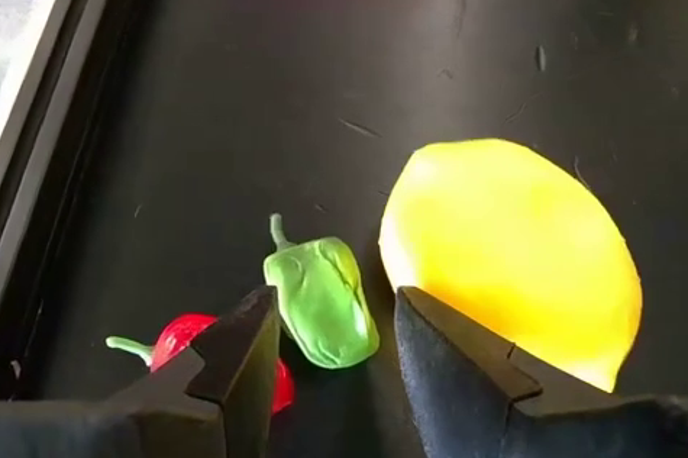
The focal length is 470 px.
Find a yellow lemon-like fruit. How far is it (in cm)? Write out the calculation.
Location: (501, 238)
Edges: (396, 186), (640, 306)
Apparent size = √((640 - 396)² + (306 - 186)²) = 272 px
Physical size ≈ 6.1 cm
Depth = focal length × physical size / apparent size = 470 × 6.1 / 272 = 10.5 cm
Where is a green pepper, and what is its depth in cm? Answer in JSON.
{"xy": [312, 268], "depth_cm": 12.3}
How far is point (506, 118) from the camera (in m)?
0.158
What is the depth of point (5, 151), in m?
0.143
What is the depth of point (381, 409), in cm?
13.2
